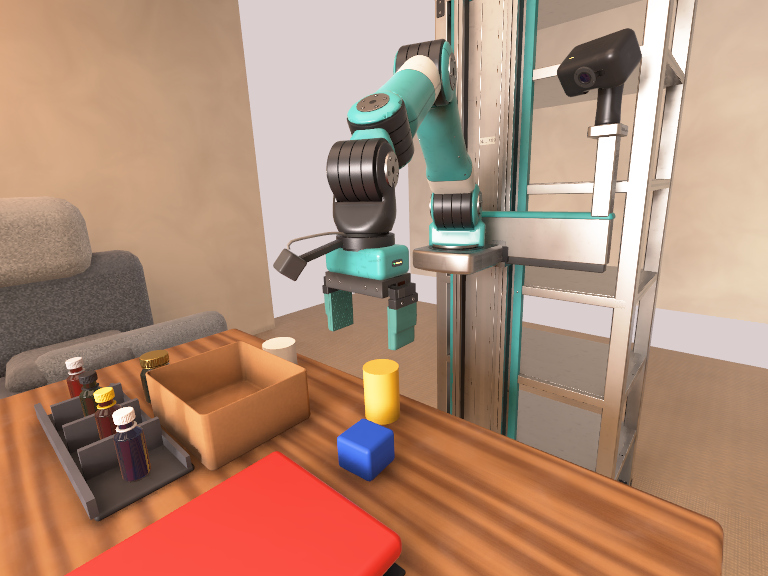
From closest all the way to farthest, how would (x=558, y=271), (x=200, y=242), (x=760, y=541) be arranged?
1. (x=558, y=271)
2. (x=760, y=541)
3. (x=200, y=242)

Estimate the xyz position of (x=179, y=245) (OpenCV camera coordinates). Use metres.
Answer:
(-1.462, -0.304, 2.819)

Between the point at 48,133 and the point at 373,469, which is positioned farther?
the point at 48,133

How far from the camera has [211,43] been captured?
279.7cm

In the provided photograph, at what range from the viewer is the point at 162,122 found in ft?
8.637

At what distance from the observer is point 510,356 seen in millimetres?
1112

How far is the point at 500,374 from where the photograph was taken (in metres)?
1.107

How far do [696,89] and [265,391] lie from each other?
408.8 centimetres

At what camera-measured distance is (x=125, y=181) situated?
2.520 meters

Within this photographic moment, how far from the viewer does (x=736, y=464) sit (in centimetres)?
165.0

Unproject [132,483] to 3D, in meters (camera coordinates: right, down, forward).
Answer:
(-0.336, 0.261, 0.526)

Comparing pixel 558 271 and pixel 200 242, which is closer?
pixel 558 271

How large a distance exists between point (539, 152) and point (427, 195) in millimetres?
1459

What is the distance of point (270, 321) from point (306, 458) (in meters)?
3.035

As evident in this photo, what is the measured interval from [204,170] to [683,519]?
10.316ft

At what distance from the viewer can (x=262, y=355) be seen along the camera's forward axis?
74.9cm

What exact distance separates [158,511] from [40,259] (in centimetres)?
192.5

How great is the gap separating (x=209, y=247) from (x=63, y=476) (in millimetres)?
2637

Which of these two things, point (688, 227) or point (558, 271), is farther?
point (688, 227)

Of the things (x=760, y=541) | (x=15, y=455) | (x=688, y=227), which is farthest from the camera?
(x=688, y=227)

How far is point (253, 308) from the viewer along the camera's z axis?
3334mm

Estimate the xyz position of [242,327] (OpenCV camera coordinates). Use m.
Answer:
(-1.177, 0.329, 3.281)

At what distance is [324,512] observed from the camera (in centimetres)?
41.9
